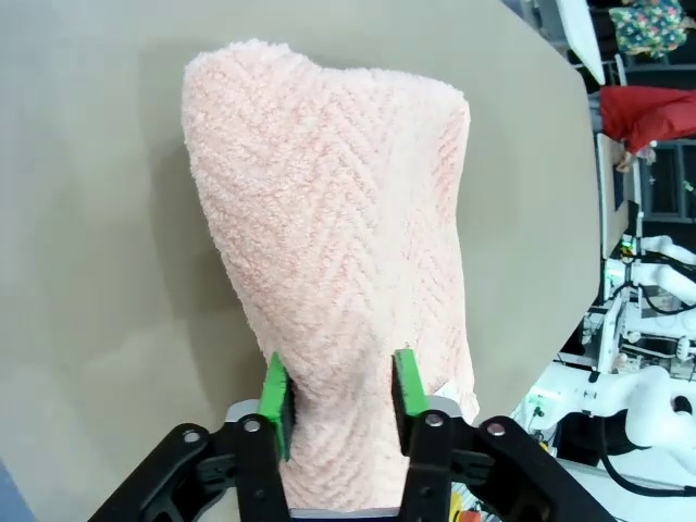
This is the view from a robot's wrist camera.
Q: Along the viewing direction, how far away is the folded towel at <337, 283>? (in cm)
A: 14.2 centimetres from the camera.
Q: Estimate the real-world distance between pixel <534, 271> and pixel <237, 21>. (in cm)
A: Around 49.7 centimetres, point to point.
